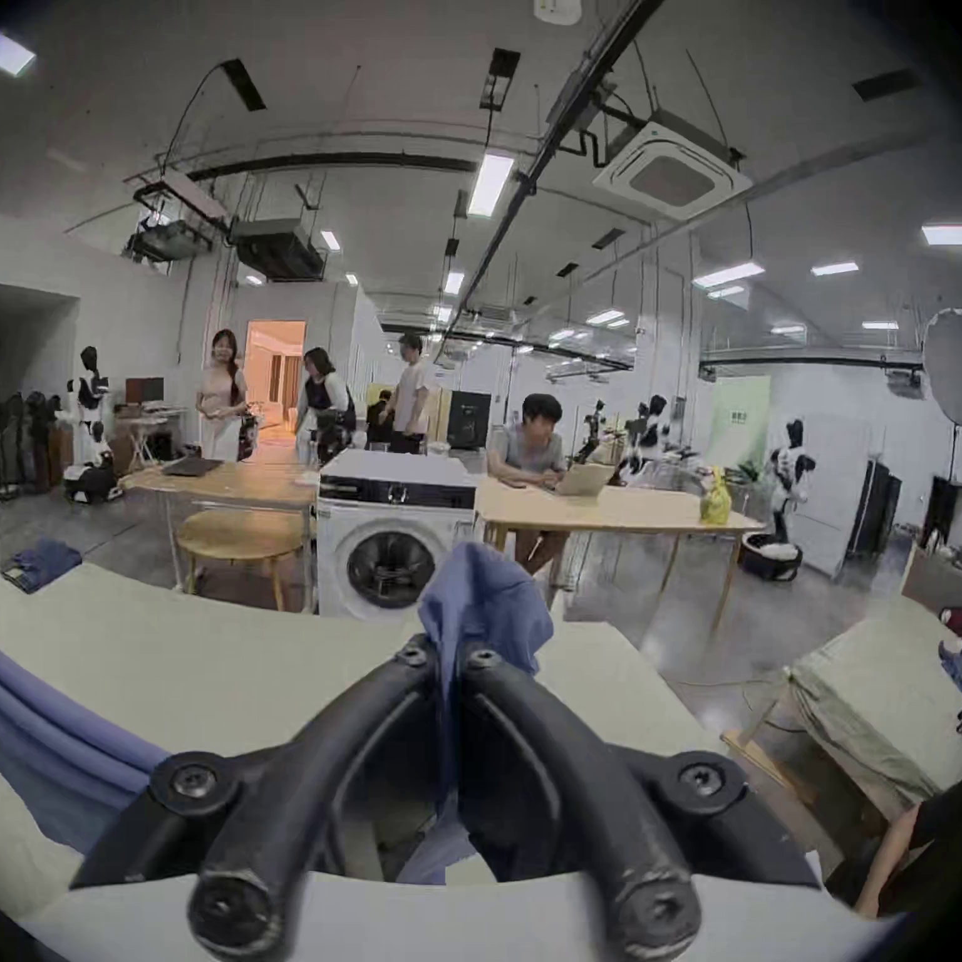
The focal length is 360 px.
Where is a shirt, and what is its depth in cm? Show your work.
Pixel: (510, 442)
Edges: (491, 441), (562, 457)
Span in the image = √((562 − 491)² + (457 − 441)²) = 73 px
Real span ≈ 45.0 cm
Distance from the camera = focal length × real span / span in the image = 360 × 45.0 / 73 = 221.9 cm
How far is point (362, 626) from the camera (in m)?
0.839
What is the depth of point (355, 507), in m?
1.245
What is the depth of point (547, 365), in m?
7.794
